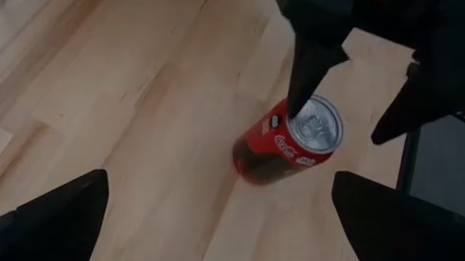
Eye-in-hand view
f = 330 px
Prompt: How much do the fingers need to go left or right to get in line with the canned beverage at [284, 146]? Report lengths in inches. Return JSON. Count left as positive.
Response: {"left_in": -2.6}

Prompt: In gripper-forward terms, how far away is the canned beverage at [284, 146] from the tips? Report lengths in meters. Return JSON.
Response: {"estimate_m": 0.157}

